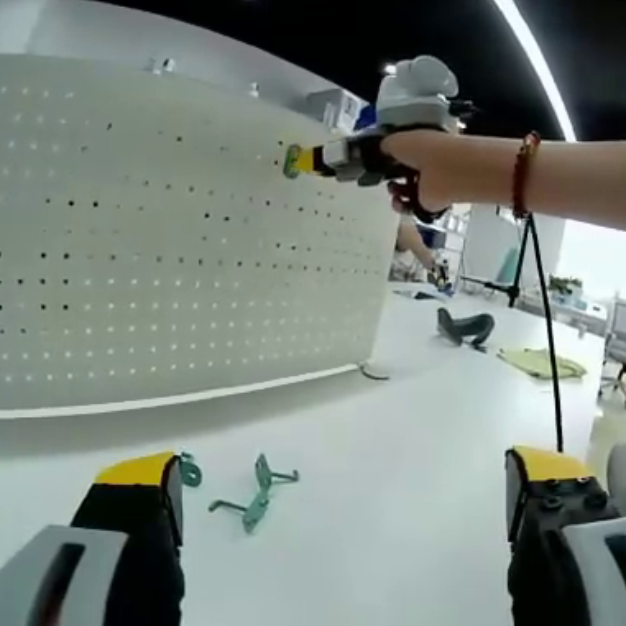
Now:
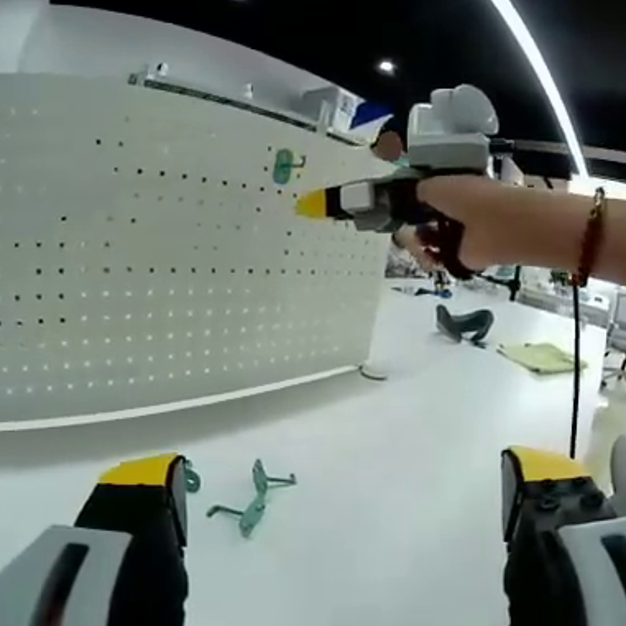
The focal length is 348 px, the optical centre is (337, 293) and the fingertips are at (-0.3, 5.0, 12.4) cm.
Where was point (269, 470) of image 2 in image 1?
[272, 465]
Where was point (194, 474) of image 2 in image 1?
[196, 467]
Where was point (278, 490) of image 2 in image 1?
[281, 486]
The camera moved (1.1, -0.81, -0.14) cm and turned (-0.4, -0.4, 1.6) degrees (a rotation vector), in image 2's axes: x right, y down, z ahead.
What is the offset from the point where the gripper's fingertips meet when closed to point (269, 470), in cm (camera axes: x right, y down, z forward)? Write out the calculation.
Same point in image 1: (272, 465)
Lens distortion: too large to triangulate
Estimated depth ≈ 32.2 cm
Right of the camera ≈ -7.1 cm
Down from the camera ≈ 18.2 cm
Offset = (right, down, depth) − fingertips = (-7.1, 18.2, 32.2) − (-0.3, 5.0, 12.4) = (-6.8, 13.2, 19.8) cm
Between the fingers? no
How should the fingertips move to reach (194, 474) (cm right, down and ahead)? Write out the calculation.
Same point in image 1: (196, 467)
Lens distortion: too large to triangulate
Estimated depth ≈ 26.6 cm
Right of the camera ≈ -13.0 cm
Down from the camera ≈ 16.4 cm
Offset = (right, down, depth) − fingertips = (-13.0, 16.4, 26.6) − (-0.3, 5.0, 12.4) = (-12.7, 11.4, 14.2) cm
Between the fingers? no
